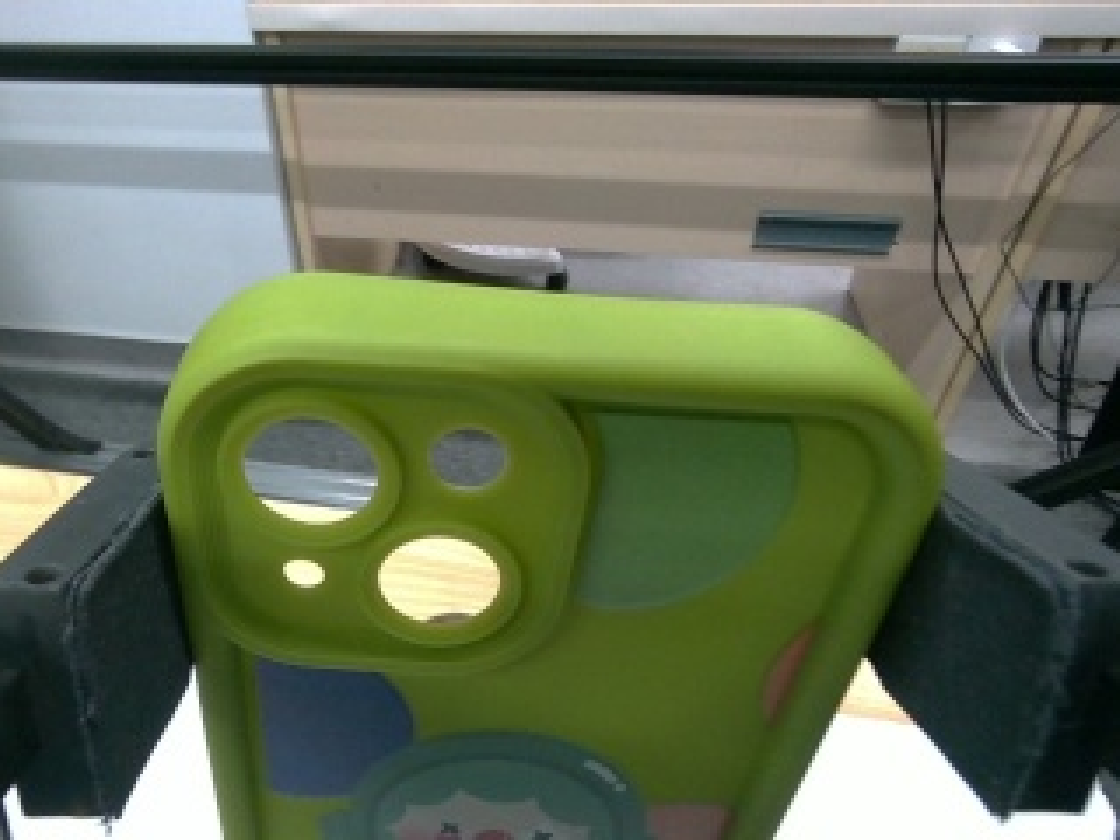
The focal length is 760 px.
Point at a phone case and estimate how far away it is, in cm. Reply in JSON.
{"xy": [533, 652], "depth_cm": 8.4}
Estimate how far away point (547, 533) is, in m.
0.076
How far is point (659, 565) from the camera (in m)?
0.078
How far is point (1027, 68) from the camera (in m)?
0.752
